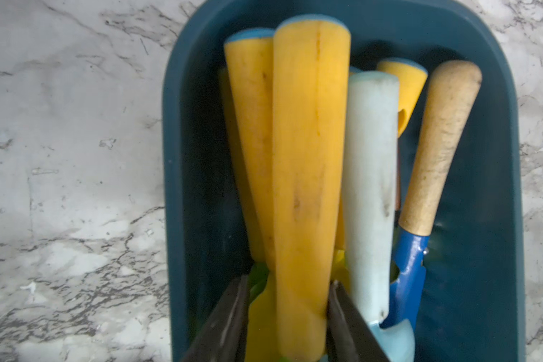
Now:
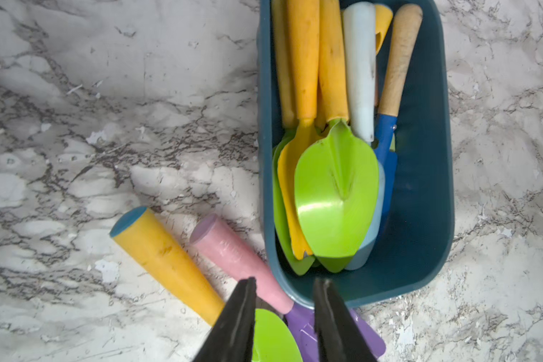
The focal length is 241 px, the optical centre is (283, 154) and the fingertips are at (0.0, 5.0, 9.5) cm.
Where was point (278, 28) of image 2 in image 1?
[230, 123]
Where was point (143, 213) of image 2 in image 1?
out of view
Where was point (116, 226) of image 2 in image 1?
out of view
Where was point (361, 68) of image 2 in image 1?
[367, 201]
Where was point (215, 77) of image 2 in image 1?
[145, 187]
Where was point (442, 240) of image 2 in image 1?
out of view
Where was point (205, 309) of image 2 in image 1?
out of view
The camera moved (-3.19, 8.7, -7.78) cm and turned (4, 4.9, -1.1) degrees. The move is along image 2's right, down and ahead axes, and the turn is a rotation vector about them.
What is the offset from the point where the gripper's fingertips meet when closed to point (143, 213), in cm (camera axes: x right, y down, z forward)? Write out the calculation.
Match in image 1: out of view, so can't triangulate
Estimated depth ≈ 15.3 cm
Right of the camera ≈ -8.9 cm
Down from the camera ≈ 3.5 cm
Offset = (right, down, depth) − fingertips = (-8.9, 3.5, 15.3) − (0.0, 5.0, 9.5) = (-8.9, -1.5, 5.8) cm
Between the fingers? no
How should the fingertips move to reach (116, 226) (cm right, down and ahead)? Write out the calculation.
Match in image 1: out of view, so can't triangulate
Estimated depth ≈ 15.1 cm
Right of the camera ≈ -10.5 cm
Down from the camera ≈ 4.2 cm
Offset = (right, down, depth) − fingertips = (-10.5, 4.2, 15.1) − (0.0, 5.0, 9.5) = (-10.5, -0.8, 5.6) cm
Between the fingers? no
